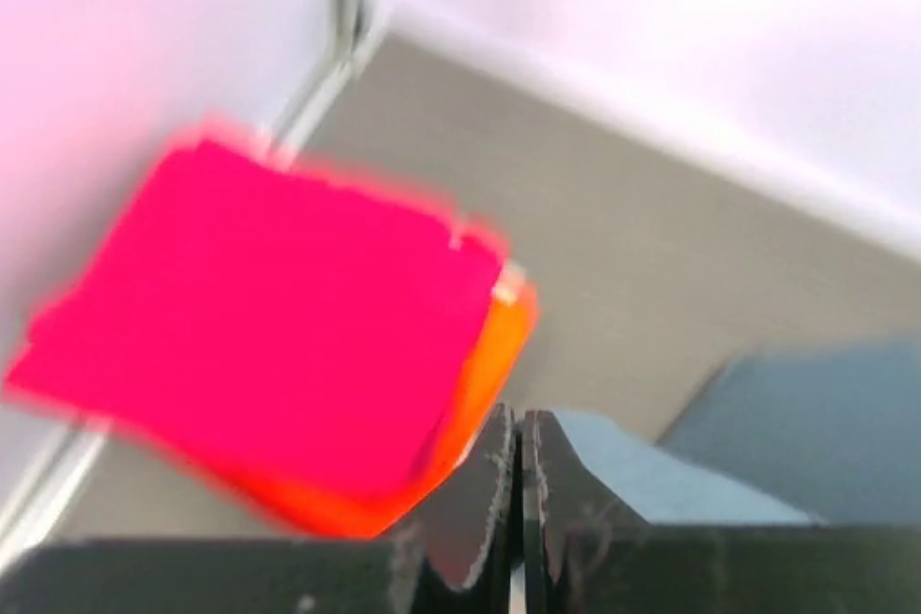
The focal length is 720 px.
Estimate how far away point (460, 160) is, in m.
0.69
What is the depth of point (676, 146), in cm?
74.4
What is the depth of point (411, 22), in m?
0.72
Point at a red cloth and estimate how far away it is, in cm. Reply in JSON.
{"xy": [275, 322], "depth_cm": 44.3}
